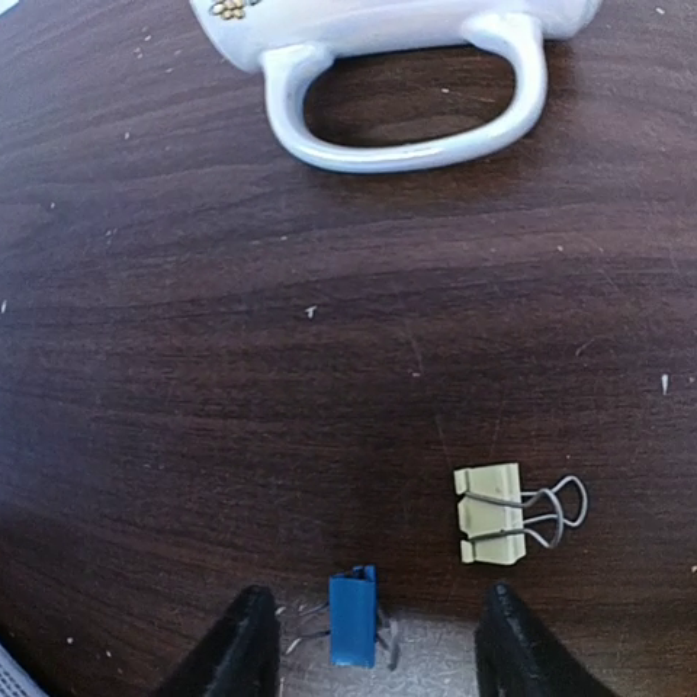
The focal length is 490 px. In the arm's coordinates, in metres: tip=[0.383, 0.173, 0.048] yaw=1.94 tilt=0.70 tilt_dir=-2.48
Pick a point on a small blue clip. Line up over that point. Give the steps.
Small blue clip: at (353, 591)
Going straight down, the gripper lands at: (408, 573)
Offset right in the image ≈ -0.011 m
Offset up in the image ≈ -0.002 m
Image right, in the arm's axes = (cos(yaw), sin(yaw)) = (cos(1.94), sin(1.94)) = (-0.361, 0.933)
Image up, in the arm's axes = (-sin(yaw), cos(yaw)) = (-0.933, -0.361)
Move = offset right × image right + offset up × image up = -0.011 × (-0.361, 0.933) + (-0.002) × (-0.933, -0.361) = (0.006, -0.010) m
New position = tip + move = (0.383, 0.173) + (0.006, -0.010) = (0.389, 0.163) m
Distance to move = √(0.006² + (-0.010)²) = 0.012 m
Lined up before the move (within 0.02 m)? 0.012 < 0.02, so yes
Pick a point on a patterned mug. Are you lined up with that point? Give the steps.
Patterned mug: at (289, 39)
Going straight down, the gripper lands at: (408, 573)
Offset right in the image ≈ -0.023 m
Offset up in the image ≈ 0.151 m
Image right, in the arm's axes = (cos(yaw), sin(yaw)) = (cos(1.94), sin(1.94)) = (-0.361, 0.933)
Image up, in the arm's axes = (-sin(yaw), cos(yaw)) = (-0.933, -0.361)
Move = offset right × image right + offset up × image up = -0.023 × (-0.361, 0.933) + 0.151 × (-0.933, -0.361) = (-0.133, -0.076) m
New position = tip + move = (0.383, 0.173) + (-0.133, -0.076) = (0.250, 0.097) m
Distance to move = √((-0.133)² + (-0.076)²) = 0.153 m
Lined up (within 0.02 m)? 0.153 ≥ 0.02, so no
